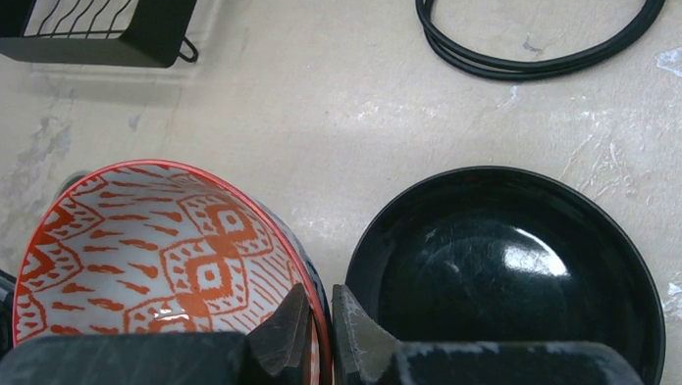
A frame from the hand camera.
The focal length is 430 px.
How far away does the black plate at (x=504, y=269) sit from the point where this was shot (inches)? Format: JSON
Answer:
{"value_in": 8.9}
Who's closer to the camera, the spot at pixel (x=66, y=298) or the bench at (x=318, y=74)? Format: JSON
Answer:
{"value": "spot at pixel (x=66, y=298)"}
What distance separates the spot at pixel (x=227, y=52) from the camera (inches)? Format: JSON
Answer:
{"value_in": 14.3}
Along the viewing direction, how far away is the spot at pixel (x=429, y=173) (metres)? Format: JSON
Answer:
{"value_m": 0.261}
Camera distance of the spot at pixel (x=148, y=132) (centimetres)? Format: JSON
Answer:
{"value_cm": 38.5}
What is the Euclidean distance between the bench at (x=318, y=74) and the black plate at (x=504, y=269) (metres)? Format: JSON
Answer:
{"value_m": 0.187}
